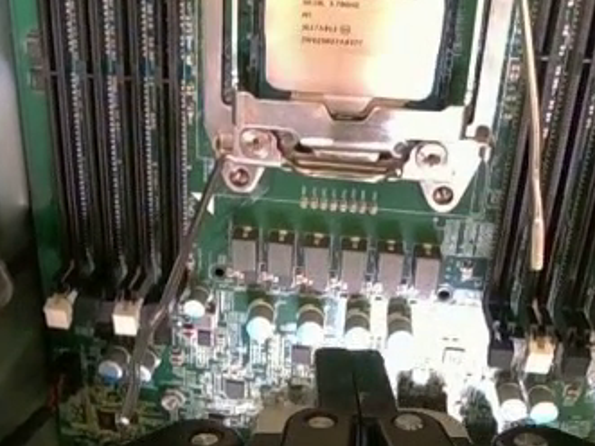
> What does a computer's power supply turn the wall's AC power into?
DC power
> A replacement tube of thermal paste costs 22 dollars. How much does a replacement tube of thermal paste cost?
22 dollars
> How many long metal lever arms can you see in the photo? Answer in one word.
Two
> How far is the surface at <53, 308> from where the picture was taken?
It's about 8.0 inches away.
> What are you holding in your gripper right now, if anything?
Nothing that can be seen
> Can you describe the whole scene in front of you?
I'm looking at a green circuit board with a silvery processor in a metal frame near the top. Long dark memory slots run along both sides, and a row of gray blocks and small round components sits below the processor. My dark gripper is at the bottom edge of the view.
